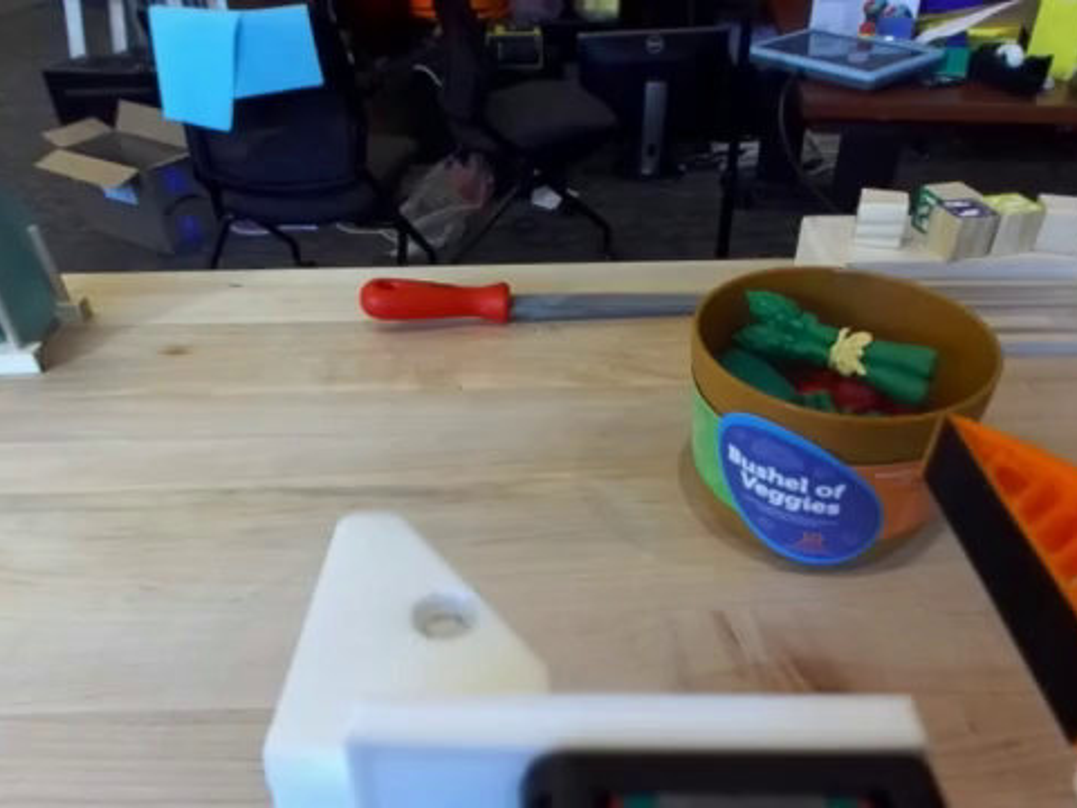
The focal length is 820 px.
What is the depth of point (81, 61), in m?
2.988
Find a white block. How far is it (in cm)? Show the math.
Position in the image: (1069, 223)
Opposite edges: (1063, 253), (1069, 197)
Span in the image = sqrt((1069 - 1063)**2 + (253 - 197)**2) = 56 px
True span ~ 3.6 cm
Depth = focal length * true span / span in the image = 820 * 3.6 / 56 = 52.7 cm
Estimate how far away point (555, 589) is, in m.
0.385
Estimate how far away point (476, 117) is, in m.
2.342
